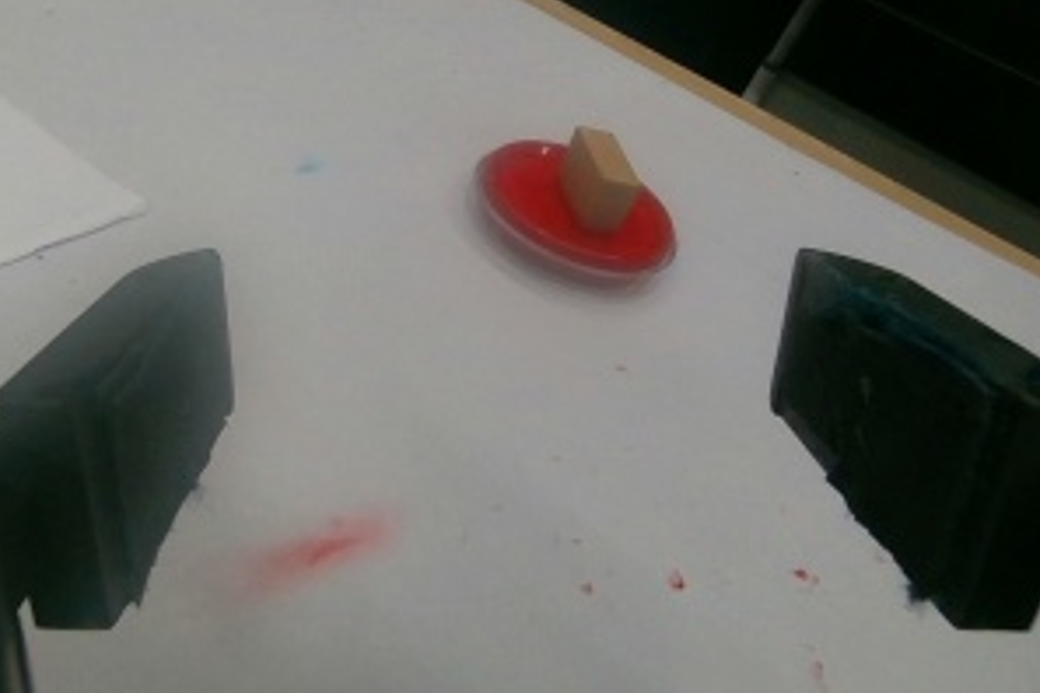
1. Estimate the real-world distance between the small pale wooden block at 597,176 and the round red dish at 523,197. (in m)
0.029
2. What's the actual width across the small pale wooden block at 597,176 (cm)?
2.3
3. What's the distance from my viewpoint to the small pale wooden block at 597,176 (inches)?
10.1
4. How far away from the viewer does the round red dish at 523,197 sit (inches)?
10.8
